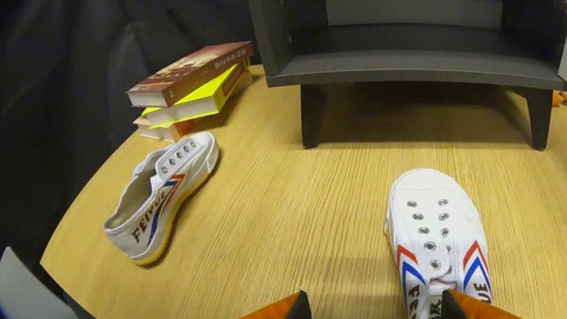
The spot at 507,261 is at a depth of 0.175 m.
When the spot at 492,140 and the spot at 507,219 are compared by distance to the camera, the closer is the spot at 507,219.
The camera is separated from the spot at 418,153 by 0.315 m.
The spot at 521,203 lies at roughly 0.214 m from the camera.
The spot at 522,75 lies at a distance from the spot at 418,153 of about 0.165 m.
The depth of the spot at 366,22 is 0.469 m.
